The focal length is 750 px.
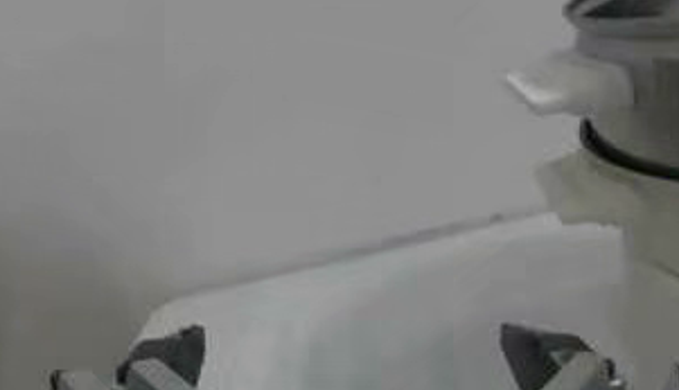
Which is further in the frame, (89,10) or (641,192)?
(89,10)

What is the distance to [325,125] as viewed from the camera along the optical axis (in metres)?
0.73

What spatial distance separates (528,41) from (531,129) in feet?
0.28

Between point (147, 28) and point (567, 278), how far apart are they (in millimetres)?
442

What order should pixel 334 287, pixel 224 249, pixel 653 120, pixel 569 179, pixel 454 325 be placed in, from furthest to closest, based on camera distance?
pixel 224 249 > pixel 334 287 > pixel 454 325 > pixel 569 179 > pixel 653 120

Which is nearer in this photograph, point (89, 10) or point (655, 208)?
point (655, 208)

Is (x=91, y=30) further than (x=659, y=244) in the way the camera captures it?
Yes

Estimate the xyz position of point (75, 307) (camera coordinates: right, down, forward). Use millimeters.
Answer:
(-290, 123, 809)

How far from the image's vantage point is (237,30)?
701 millimetres

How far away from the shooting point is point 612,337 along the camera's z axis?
500 mm

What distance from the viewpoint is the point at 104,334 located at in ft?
2.68

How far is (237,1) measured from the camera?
2.270 feet

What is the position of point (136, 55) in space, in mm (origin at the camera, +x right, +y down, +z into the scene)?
(-198, -136, 713)

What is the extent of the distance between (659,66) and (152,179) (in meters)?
0.55

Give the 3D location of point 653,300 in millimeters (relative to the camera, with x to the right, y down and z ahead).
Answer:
(158, 53, 384)

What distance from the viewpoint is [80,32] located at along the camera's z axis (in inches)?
27.92

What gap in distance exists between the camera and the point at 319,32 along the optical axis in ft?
2.29

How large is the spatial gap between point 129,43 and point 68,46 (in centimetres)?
6.2

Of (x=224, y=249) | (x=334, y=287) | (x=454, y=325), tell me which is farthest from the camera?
(x=224, y=249)

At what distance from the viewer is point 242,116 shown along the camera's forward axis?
728 mm

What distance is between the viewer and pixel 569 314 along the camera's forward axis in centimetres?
54.3

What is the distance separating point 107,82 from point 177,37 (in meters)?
0.09

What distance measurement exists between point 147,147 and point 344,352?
308 mm
